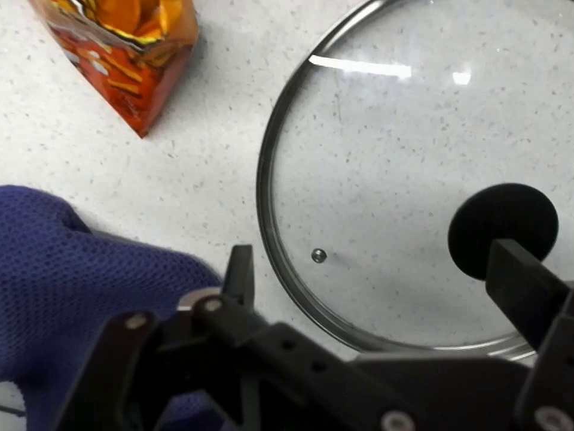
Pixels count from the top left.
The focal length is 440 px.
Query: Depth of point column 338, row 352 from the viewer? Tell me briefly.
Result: The camera is separated from point column 338, row 352 by 346 millimeters.
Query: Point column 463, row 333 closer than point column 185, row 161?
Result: no
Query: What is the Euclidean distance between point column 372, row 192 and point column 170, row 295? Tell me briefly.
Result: Going straight from point column 372, row 192 to point column 170, row 295 covers 153 millimeters.
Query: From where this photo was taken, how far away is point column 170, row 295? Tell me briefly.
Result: The distance from the camera to point column 170, row 295 is 296 millimeters.
